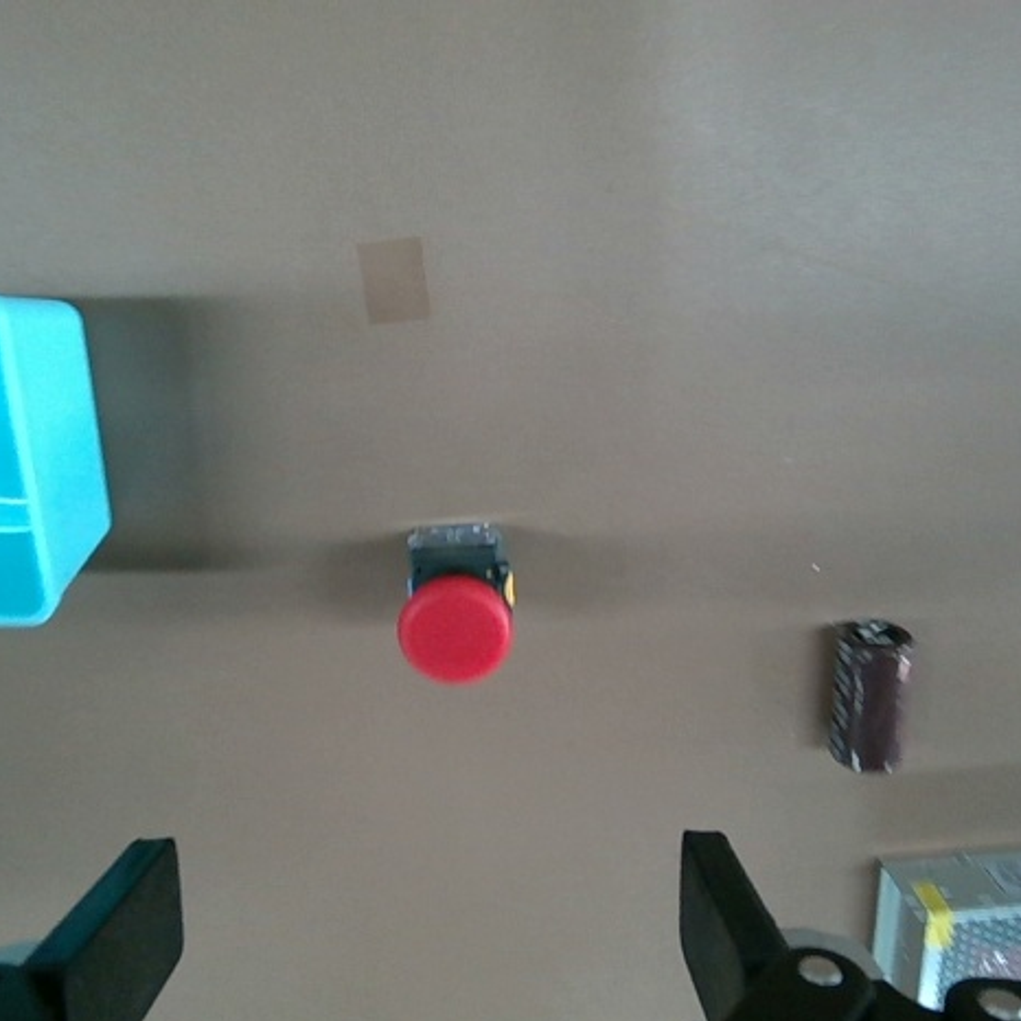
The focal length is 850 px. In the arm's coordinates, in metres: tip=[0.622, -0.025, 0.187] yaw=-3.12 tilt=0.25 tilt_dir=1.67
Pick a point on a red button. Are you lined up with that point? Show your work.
Red button: pixel (454, 623)
Spot straight below the gripper: (449, 584)
Error right in the image ≈ 0.002 m
Error up in the image ≈ -0.014 m
Image right, in the arm's axes = (cos(yaw), sin(yaw)) = (cos(-3.12), sin(-3.12)) = (-1.000, -0.022)
Image up, in the arm's axes = (-sin(yaw), cos(yaw)) = (0.022, -1.000)
Move = error right * image right + error up * image up = 0.002 * (-1.000, -0.022) + (-0.014) * (0.022, -1.000) = (-0.002, 0.014) m
Goal = tip + move = (0.622, -0.025) + (-0.002, 0.014) = (0.620, -0.011) m
Length of the move = sqrt((-0.002)^2 + 0.014^2) = 0.014 m
Lined up (within 0.02 m)? 0.014 < 0.02, so yes
